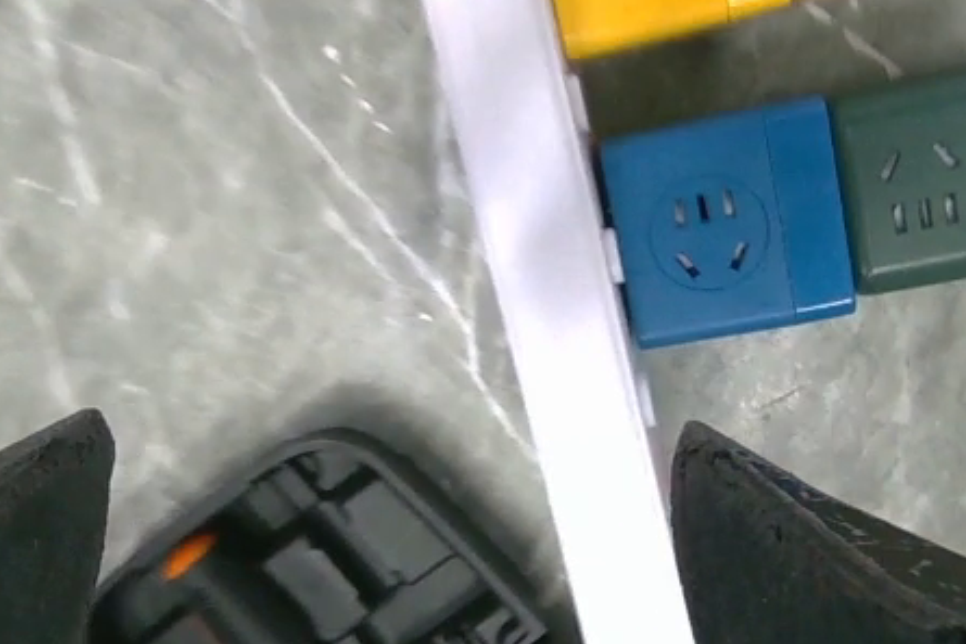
**Question:** To separate the white power strip from the blue plug cube at (721, 183) by inserting the gripper between them, on which side of the blue plug cube at (721, 183) does it enter in the image, left or right?
**Answer:** Left

**Question:** Does nudging the white power strip on its right side, as the camera sees it, move it closer or farther, relative to the blue plug cube at (721, 183)?
**Answer:** Farther

